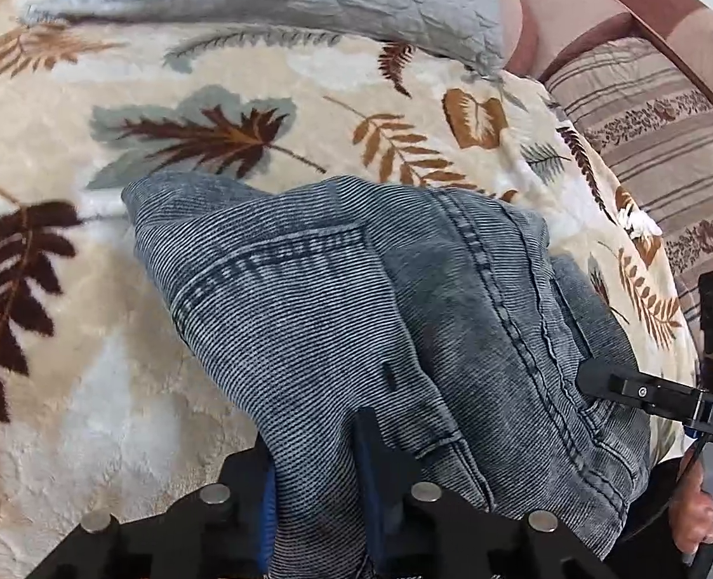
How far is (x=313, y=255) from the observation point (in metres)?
0.136

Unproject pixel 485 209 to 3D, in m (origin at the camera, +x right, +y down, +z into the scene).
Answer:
(0.068, -0.042, 0.193)

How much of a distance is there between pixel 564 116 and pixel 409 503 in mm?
800

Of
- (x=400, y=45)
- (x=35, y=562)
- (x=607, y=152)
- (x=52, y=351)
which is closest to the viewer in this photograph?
(x=35, y=562)

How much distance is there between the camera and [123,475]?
0.364ft

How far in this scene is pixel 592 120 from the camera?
0.629m

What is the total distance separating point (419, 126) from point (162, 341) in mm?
312

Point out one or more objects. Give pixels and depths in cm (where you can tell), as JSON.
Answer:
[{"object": "striped sofa", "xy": [684, 150]}, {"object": "pants", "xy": [378, 315], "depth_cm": 13.9}]

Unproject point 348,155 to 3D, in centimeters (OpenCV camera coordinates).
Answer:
(-0.4, -9.8, 27.4)

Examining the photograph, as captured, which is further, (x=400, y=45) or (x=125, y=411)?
(x=400, y=45)

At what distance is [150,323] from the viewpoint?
0.147m

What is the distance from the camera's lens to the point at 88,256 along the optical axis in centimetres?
14.7

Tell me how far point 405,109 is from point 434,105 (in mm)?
61

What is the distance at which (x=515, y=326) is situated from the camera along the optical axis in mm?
164

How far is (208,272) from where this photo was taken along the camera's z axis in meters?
0.119

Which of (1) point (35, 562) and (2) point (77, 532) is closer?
(2) point (77, 532)

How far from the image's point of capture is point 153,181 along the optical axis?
0.492 ft

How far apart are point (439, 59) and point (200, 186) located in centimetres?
49.9
